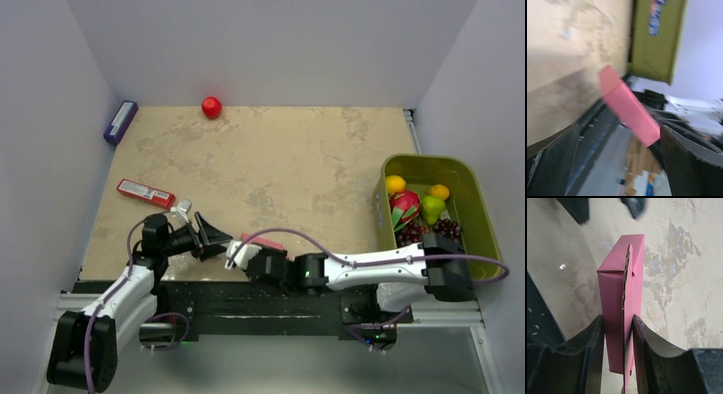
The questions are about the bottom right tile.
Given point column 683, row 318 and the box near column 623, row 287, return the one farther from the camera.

Point column 683, row 318.

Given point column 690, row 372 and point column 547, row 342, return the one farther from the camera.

Point column 547, row 342.

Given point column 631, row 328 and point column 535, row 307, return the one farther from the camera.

Point column 535, row 307.

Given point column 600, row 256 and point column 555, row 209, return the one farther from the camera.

Point column 600, row 256.

